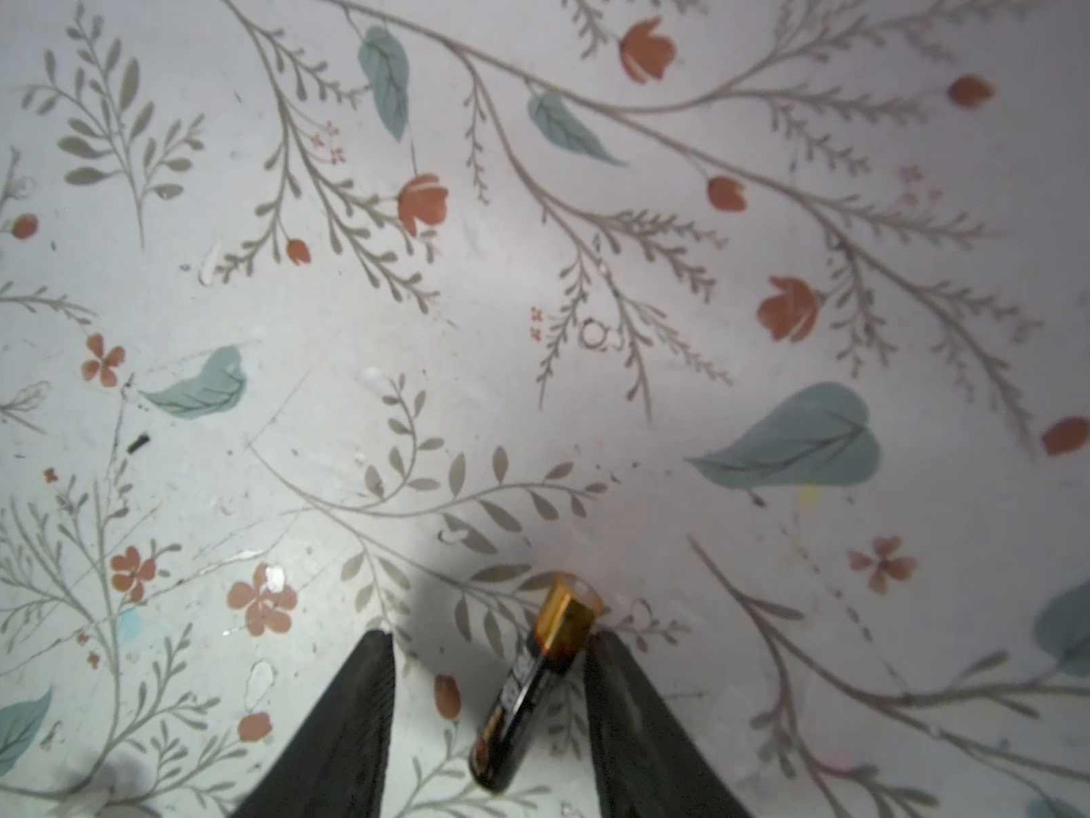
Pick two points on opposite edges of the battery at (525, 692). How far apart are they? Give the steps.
True span ≈ 4.5 cm
Edge pixels: (477, 783), (584, 583)
Span in pixels = sqrt((584 - 477)^2 + (783 - 583)^2) = 227 px
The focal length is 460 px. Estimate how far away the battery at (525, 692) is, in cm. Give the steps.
Distance = focal length * true span / span in pixels = 460 * 4.5 / 227 = 9.1 cm
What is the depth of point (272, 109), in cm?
10.4
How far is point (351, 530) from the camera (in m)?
0.105
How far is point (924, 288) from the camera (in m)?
0.086
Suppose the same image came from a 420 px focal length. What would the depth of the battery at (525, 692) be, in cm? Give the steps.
Distance = focal length * true span / span in pixels = 420 * 4.5 / 227 = 8.3 cm
